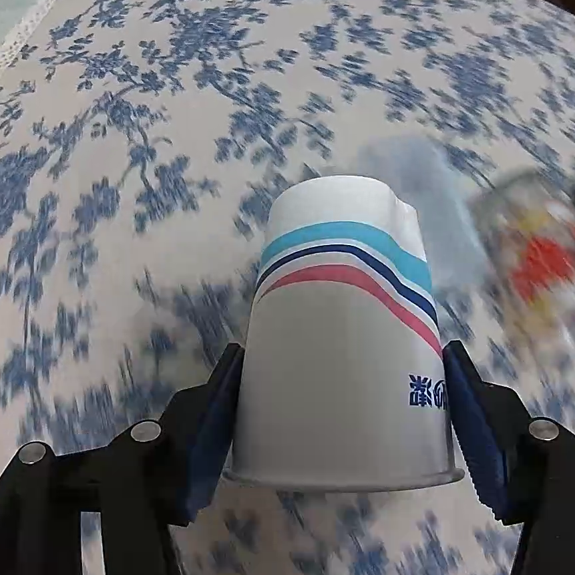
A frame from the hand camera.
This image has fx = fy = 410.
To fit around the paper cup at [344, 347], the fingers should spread five centimetres.
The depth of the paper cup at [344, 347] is nine centimetres.
